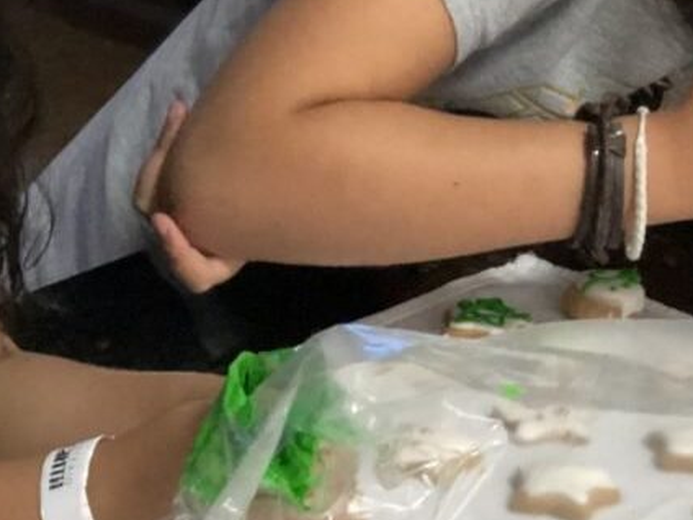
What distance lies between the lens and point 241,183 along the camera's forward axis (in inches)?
38.2

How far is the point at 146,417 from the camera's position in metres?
0.92

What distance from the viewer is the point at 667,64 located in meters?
1.08

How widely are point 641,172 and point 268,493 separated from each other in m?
0.35

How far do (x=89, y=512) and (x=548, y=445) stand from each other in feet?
0.66

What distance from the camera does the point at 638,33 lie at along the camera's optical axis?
42.0 inches

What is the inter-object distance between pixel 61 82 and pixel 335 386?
238 centimetres

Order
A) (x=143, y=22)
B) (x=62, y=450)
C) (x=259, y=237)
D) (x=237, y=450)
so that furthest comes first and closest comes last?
1. (x=143, y=22)
2. (x=259, y=237)
3. (x=62, y=450)
4. (x=237, y=450)

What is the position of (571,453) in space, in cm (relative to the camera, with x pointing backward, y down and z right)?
(-72, 7, 9)

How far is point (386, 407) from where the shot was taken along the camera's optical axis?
70 centimetres

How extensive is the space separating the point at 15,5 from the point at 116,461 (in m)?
0.31

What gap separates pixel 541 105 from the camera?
3.57ft

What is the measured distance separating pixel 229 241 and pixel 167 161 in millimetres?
73

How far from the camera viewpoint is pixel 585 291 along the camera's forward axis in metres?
1.08

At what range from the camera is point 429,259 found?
3.29 ft

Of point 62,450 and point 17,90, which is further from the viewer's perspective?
point 17,90

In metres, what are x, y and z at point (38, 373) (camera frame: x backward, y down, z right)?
(-0.97, 0.06, -0.16)

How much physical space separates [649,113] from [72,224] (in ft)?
1.31

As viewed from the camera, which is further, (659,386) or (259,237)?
(259,237)

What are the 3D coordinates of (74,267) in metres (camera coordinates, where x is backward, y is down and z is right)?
(-1.18, 0.00, -0.17)

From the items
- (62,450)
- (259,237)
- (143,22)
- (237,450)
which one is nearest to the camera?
(237,450)

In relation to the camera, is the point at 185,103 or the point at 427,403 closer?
the point at 427,403

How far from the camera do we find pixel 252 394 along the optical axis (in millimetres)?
683
